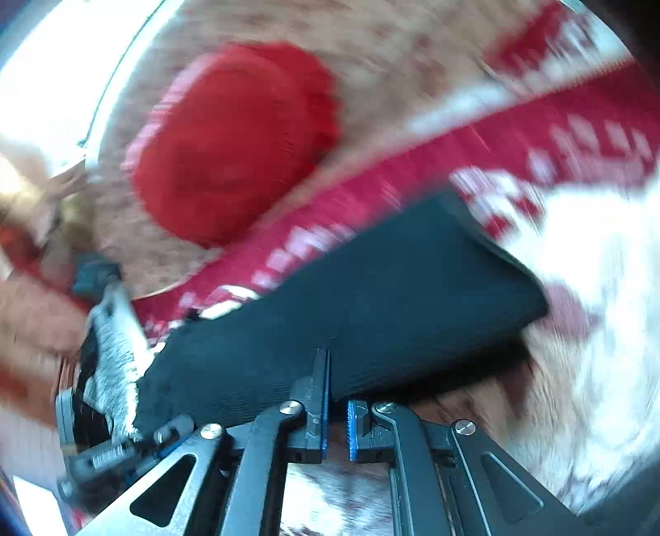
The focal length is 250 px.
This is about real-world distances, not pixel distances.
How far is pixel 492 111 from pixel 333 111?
234mm

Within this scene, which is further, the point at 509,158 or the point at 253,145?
the point at 253,145

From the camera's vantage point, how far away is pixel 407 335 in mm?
113

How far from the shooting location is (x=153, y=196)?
0.35 meters

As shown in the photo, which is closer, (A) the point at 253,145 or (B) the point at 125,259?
(A) the point at 253,145

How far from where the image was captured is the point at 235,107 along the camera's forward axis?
0.848 feet

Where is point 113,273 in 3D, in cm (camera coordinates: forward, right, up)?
(84.1, -100.0, 8.6)

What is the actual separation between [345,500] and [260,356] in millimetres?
120

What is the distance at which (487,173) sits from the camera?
135 mm

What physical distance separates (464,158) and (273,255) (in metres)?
0.21

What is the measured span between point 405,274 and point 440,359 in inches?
1.87

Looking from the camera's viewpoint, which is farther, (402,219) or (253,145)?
(253,145)

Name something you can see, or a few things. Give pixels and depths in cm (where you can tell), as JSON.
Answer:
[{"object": "pants", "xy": [392, 297], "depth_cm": 12.8}, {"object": "grey fuzzy sleeve", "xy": [116, 351]}]

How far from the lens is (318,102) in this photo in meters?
0.28

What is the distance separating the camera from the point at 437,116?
25.1 cm

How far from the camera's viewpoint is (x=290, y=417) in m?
0.08

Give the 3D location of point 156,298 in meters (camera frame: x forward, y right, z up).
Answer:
(0.531, -0.440, -0.016)

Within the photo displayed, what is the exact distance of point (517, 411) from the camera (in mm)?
88
